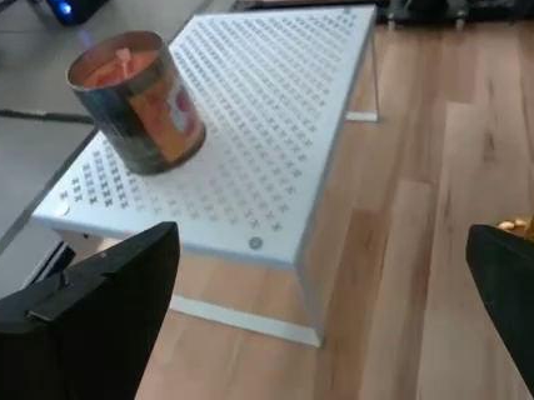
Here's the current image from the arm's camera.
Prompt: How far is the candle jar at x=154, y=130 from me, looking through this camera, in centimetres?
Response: Roughly 30.1 cm.

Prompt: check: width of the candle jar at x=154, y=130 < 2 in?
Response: No

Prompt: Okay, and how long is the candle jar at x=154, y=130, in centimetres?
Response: About 11.3 cm.

